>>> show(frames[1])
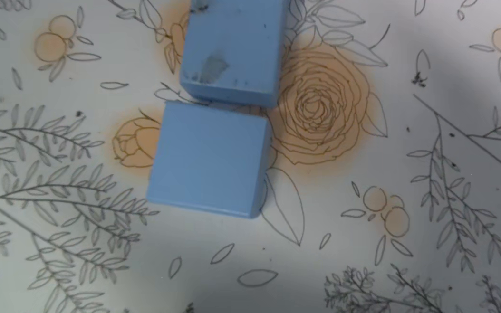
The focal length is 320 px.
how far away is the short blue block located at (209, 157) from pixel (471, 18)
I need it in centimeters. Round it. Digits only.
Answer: 11
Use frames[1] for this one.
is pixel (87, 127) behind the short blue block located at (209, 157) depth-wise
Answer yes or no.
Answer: Yes.
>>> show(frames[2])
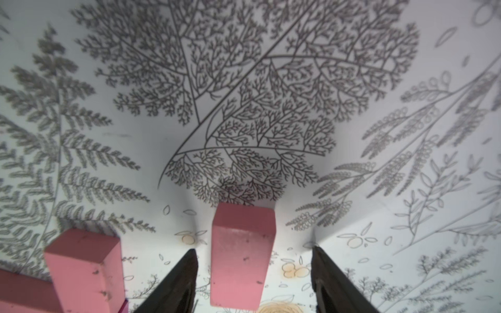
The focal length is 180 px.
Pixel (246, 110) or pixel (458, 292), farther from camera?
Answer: pixel (458, 292)
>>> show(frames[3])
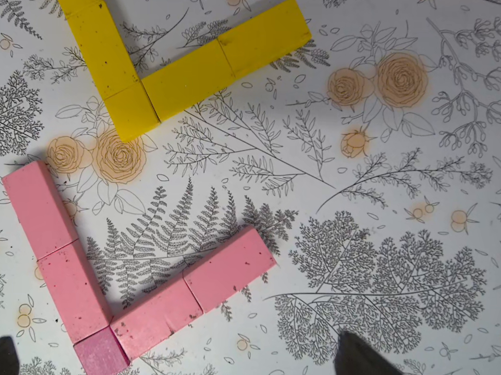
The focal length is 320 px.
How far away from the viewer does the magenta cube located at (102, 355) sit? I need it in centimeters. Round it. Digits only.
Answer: 21
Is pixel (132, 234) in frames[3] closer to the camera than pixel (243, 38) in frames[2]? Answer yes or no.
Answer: No.
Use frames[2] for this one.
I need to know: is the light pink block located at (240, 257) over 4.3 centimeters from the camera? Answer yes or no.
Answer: Yes.
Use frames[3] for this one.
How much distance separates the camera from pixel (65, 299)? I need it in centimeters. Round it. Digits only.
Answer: 21
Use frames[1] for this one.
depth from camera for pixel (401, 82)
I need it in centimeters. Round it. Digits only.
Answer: 11
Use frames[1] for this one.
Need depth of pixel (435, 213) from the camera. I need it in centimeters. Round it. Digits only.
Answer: 10
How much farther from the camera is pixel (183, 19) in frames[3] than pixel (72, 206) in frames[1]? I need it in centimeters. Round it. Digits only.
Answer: 11
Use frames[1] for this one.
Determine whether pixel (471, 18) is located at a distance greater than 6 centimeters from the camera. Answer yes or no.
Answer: Yes.
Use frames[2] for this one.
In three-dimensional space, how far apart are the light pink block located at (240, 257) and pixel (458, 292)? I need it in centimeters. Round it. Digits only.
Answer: 15
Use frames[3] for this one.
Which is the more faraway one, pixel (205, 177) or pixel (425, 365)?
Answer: pixel (425, 365)
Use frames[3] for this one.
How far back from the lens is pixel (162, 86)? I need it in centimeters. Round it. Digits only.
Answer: 22
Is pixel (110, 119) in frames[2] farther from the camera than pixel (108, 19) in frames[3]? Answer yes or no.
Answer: No.
